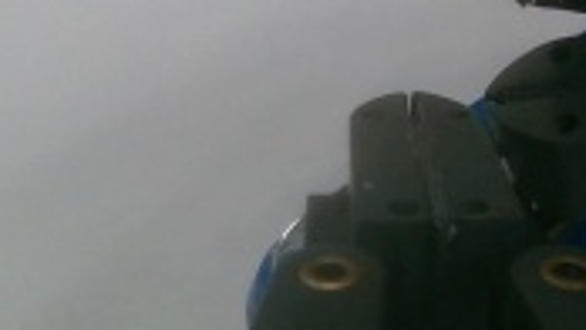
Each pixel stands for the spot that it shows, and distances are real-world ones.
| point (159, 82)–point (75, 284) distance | 0.055 m. |
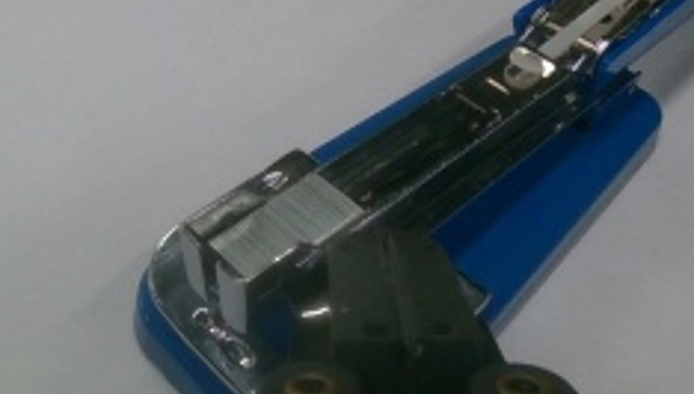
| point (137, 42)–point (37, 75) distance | 0.030 m. |
